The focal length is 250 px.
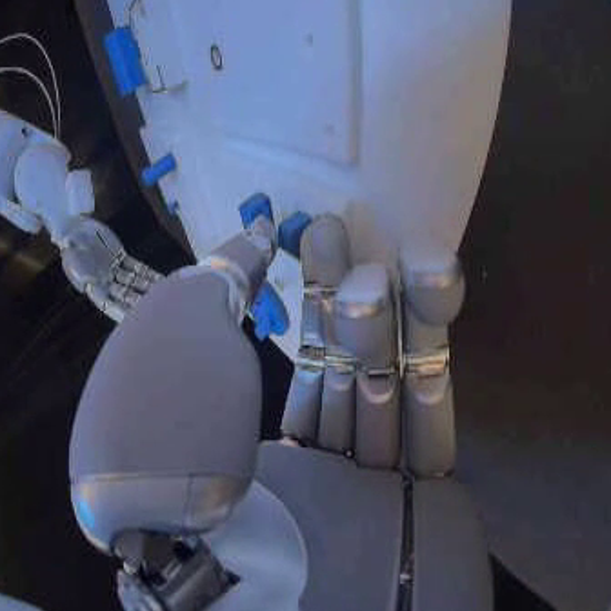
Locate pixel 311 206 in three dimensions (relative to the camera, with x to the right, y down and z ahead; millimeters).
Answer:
(4, -45, 136)

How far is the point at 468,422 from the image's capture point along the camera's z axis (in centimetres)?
14.3

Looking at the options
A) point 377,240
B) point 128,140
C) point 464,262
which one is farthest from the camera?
point 128,140

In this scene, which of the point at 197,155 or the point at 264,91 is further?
the point at 197,155

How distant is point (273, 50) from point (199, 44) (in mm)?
71

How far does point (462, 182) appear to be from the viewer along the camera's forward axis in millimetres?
78

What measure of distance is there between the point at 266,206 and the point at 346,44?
9.3cm

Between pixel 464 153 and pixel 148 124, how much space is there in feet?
1.125

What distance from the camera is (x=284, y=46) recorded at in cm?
8.4

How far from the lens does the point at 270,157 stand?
13.7 centimetres

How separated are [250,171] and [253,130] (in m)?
0.033

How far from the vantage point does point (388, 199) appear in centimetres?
10.4

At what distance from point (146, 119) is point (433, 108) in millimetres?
336

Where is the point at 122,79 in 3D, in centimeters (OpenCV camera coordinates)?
(-18.1, -19.1, 16.6)

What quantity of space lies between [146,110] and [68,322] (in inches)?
31.93

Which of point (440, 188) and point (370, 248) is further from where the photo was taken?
point (370, 248)

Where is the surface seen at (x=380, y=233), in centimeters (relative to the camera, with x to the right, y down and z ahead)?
(3.7, -2.8, 11.6)

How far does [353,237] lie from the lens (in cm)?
12.9

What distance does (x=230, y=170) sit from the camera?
0.568 feet

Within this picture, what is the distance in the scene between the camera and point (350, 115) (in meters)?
0.088

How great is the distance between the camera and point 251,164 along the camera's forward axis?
0.152 meters

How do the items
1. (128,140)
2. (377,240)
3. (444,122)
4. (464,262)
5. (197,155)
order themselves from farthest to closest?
(128,140) → (197,155) → (377,240) → (464,262) → (444,122)
